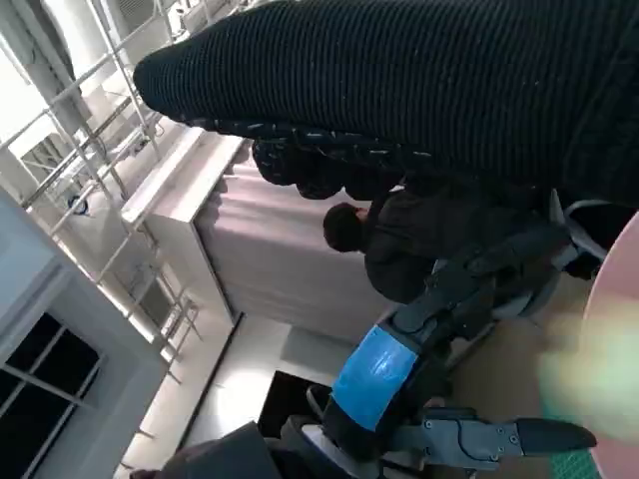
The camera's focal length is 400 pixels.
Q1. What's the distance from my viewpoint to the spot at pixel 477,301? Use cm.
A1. I'd estimate 21.6 centimetres.

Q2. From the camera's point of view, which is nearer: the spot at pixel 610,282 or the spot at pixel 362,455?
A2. That's the spot at pixel 362,455.

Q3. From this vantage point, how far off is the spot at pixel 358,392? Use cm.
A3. Its depth is about 19.7 centimetres.

